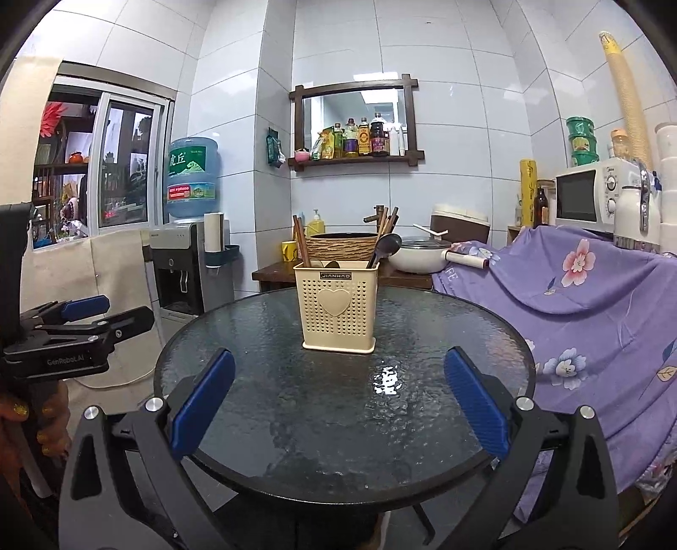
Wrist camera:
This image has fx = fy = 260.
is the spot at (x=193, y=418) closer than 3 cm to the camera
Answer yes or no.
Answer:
no
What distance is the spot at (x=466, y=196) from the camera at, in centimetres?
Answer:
approximately 128.2 cm
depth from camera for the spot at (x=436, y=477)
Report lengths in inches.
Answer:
approximately 7.4 in
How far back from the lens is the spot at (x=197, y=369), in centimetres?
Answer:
approximately 39.0 cm
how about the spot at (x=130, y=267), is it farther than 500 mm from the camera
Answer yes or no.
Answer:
yes
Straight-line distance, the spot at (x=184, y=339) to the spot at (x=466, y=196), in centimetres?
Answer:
approximately 143.8 cm
